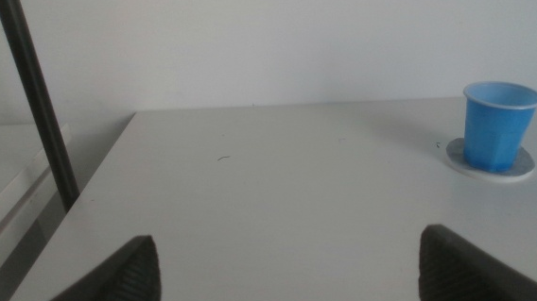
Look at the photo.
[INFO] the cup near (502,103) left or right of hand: Right.
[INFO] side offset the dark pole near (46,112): Left: 23.1 centimeters.
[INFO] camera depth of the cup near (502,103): 45.0 centimeters.
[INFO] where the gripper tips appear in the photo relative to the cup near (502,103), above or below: Below.
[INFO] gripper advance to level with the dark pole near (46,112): 30.8 centimeters.
